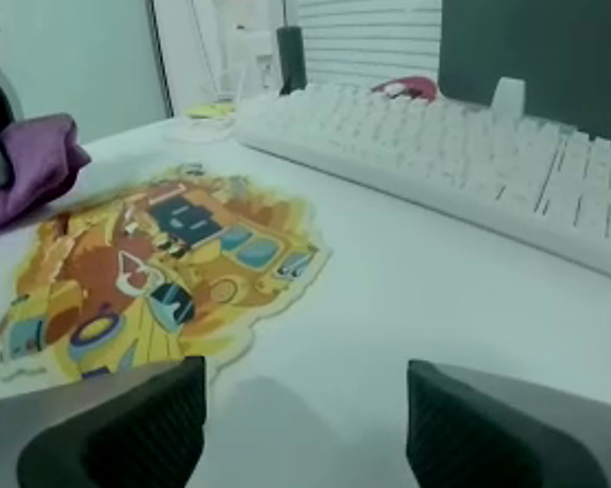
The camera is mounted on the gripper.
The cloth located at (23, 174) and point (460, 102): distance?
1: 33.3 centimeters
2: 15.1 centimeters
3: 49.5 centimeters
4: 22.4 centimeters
3
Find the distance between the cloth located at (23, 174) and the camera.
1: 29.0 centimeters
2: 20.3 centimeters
2
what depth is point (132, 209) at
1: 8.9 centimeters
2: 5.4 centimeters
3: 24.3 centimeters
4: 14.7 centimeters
3
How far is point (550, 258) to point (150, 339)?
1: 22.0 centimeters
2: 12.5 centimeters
1
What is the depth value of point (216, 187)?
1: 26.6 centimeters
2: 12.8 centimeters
1
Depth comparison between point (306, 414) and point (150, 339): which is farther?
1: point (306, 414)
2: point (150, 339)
2
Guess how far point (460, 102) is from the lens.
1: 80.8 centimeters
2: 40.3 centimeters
2
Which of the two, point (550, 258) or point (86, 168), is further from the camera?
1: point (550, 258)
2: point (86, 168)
2
